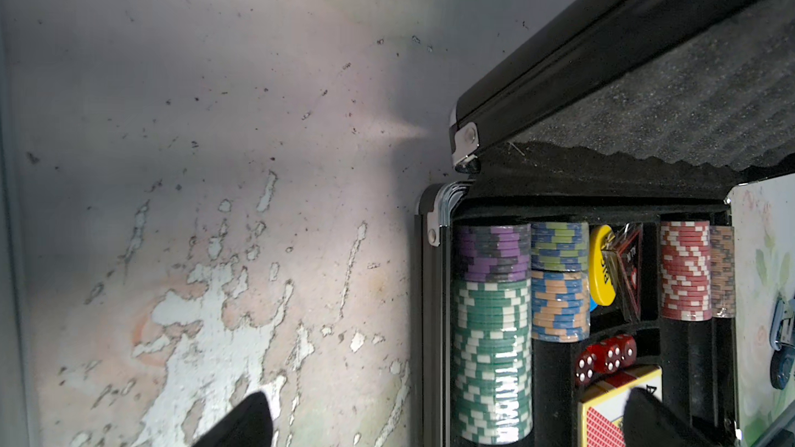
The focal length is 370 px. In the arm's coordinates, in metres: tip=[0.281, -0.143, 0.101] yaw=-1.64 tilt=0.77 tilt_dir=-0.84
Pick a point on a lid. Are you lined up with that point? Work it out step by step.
Lid: at (779, 42)
Going straight down, the gripper lands at: (340, 299)
Offset right in the image ≈ 0.068 m
Offset up in the image ≈ 0.082 m
Image right, in the arm's axes = (cos(yaw), sin(yaw)) = (cos(-1.64), sin(-1.64)) = (-0.069, -0.998)
Image up, in the arm's axes = (-sin(yaw), cos(yaw)) = (0.998, -0.069)
Move = offset right * image right + offset up * image up = 0.068 * (-0.069, -0.998) + 0.082 * (0.998, -0.069) = (0.077, -0.074) m
Target = tip + move = (0.281, -0.143) + (0.077, -0.074) = (0.358, -0.217) m
Length of the move = sqrt(0.077^2 + (-0.074)^2) = 0.107 m
Lined up (within 0.02 m)? 0.107 >= 0.02, so no
